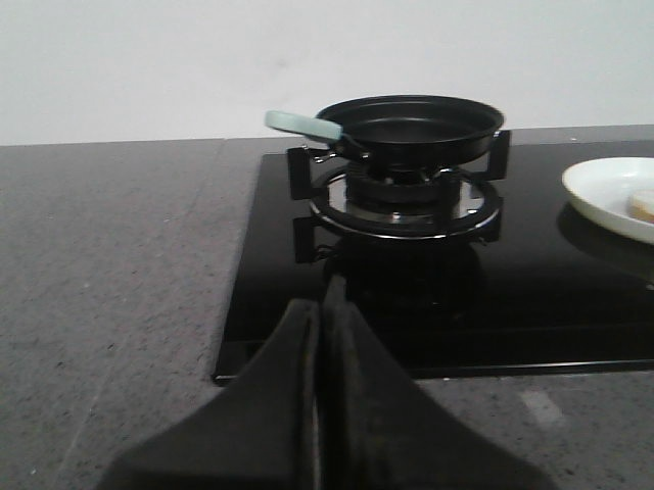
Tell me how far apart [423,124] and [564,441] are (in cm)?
35.0

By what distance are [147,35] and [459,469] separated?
70.5 centimetres

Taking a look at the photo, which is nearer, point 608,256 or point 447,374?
point 447,374

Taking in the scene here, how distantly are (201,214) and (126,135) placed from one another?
0.312m

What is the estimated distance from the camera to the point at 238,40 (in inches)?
26.26

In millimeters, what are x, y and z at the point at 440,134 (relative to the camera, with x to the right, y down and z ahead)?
(112, -88, 498)

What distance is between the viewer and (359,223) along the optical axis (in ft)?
1.379

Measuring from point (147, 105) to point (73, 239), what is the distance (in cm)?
31.7

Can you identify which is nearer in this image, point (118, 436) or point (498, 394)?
point (118, 436)

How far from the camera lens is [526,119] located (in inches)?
29.37

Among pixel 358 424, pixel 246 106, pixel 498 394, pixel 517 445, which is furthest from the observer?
pixel 246 106

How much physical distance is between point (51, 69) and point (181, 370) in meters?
0.557

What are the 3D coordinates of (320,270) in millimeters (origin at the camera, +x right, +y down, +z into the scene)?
(-6, 36, 375)

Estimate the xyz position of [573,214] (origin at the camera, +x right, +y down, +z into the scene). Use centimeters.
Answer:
(22.2, -0.7, 45.6)

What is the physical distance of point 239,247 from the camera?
1.368 feet

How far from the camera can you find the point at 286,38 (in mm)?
670

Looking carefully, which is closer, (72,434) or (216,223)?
(72,434)

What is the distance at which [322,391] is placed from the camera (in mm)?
105

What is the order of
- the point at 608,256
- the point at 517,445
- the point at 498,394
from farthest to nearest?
1. the point at 608,256
2. the point at 498,394
3. the point at 517,445

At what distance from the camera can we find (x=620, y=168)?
512 mm

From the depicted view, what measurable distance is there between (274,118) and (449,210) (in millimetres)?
172

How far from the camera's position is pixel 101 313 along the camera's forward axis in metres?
0.336

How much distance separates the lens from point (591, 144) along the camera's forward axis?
64.8 cm
